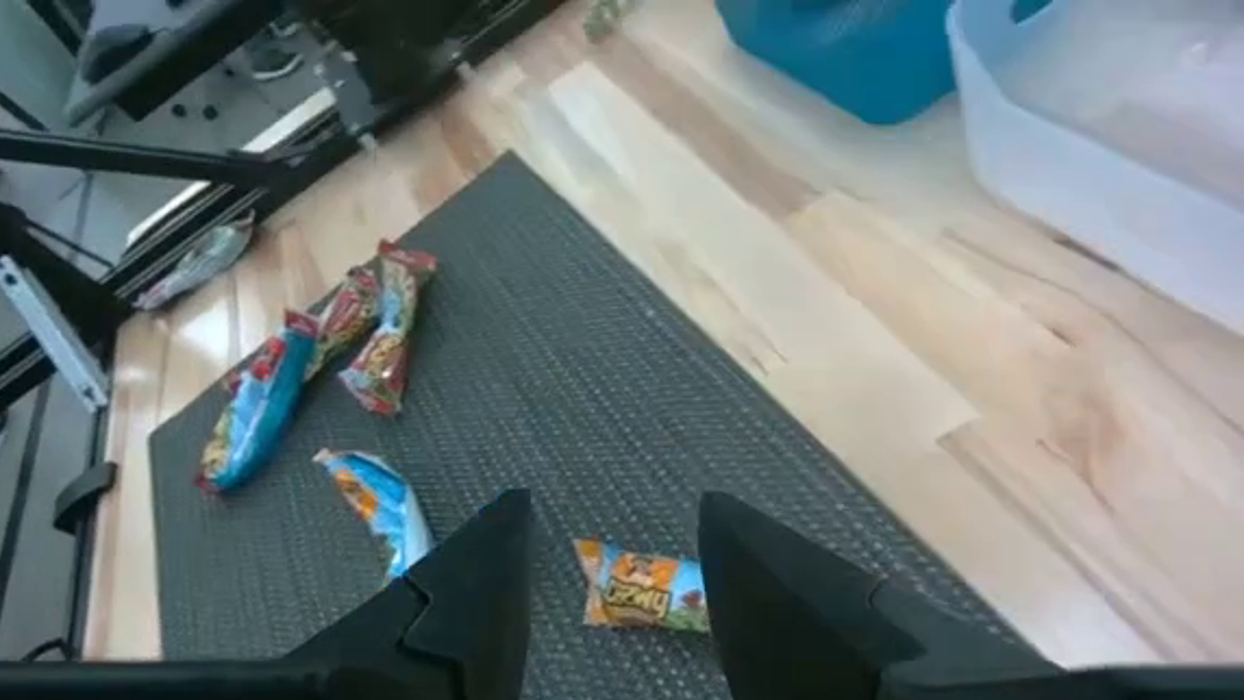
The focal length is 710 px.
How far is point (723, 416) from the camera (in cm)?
33.4
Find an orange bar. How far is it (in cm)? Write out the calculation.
Position in the image: (638, 588)
Opposite edges: (640, 624), (644, 555)
Size in pixels = sqrt((644 - 640)^2 + (624 - 555)^2) = 69 px
Real size ≈ 2.7 cm
Depth = focal length * real size / size in pixels = 710 * 2.7 / 69 = 27.8 cm
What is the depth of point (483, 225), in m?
0.502
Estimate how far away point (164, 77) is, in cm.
97.2
